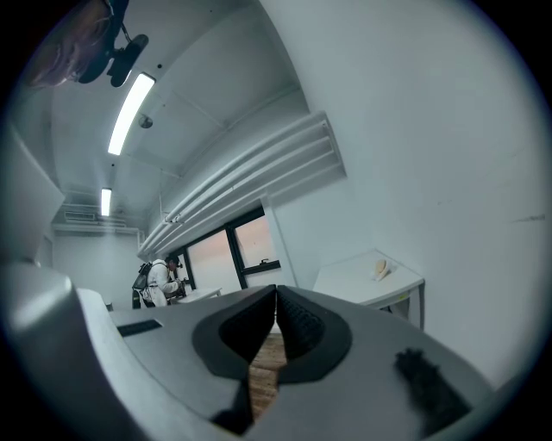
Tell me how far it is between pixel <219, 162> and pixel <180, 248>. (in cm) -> 254.3 centimeters
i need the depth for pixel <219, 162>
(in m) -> 1.932 meters
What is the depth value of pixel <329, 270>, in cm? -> 112.6 centimeters
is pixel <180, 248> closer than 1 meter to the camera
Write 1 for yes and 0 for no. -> 0
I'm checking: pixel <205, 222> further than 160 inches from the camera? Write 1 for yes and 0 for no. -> 0
